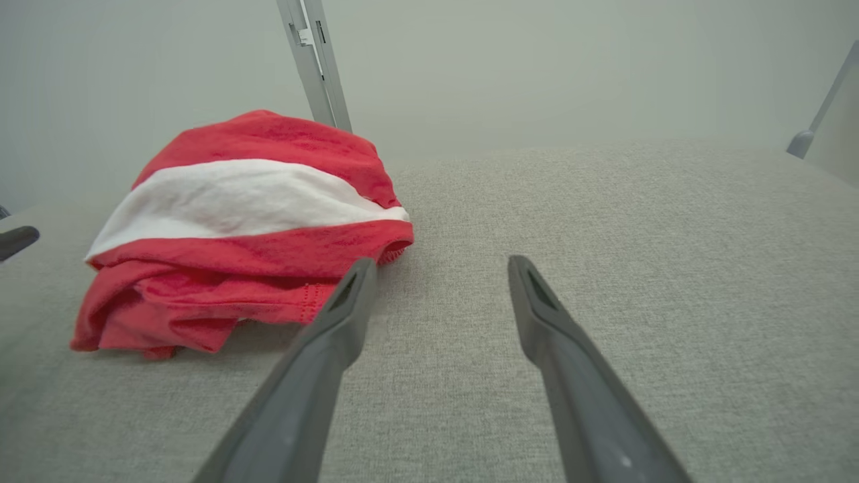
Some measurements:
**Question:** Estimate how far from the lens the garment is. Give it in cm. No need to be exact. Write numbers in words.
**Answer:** sixteen centimetres

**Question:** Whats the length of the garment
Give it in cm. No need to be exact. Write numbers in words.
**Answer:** seventeen centimetres

